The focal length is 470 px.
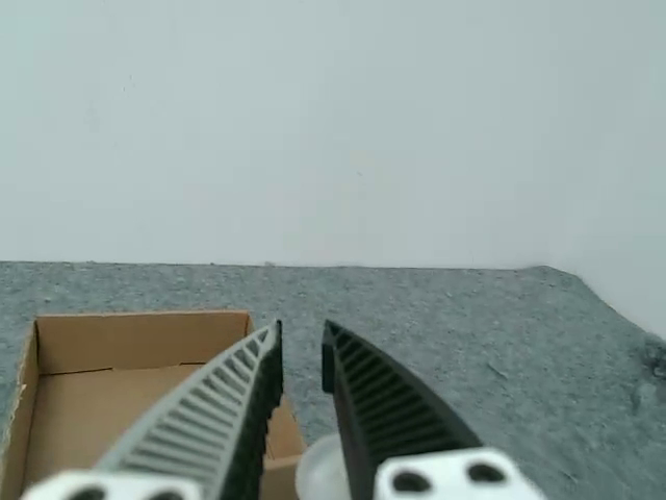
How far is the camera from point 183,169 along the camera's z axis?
0.530 metres

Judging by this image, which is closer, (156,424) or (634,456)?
(156,424)

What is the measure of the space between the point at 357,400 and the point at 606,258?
2.538 ft

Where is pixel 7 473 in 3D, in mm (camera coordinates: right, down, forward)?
(-196, 131, 281)

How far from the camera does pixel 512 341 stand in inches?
22.84

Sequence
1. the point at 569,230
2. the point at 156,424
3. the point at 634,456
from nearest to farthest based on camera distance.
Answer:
the point at 156,424, the point at 634,456, the point at 569,230

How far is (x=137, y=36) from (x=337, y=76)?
0.205 m

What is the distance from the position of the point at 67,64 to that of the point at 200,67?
123 millimetres

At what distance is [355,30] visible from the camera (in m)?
0.498

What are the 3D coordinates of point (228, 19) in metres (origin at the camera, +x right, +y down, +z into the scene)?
(-0.102, -0.232, 0.463)

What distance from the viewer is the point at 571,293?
2.340 ft

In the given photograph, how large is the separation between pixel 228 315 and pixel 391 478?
0.369 metres

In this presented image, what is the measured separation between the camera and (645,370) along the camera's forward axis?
0.583m

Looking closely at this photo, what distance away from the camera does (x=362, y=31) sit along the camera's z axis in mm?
500

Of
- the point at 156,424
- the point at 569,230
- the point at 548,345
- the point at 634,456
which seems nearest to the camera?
the point at 156,424

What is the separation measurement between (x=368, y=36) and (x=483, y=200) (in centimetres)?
29.0

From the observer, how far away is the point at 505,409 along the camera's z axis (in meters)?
0.473

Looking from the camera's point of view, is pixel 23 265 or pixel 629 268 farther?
pixel 629 268

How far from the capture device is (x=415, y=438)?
7.6 cm

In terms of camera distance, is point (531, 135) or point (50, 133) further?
point (531, 135)

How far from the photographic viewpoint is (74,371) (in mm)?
398

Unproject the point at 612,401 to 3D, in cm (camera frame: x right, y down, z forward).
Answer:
(31.1, 16.2, 52.2)

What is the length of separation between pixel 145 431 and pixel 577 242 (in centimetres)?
81.4
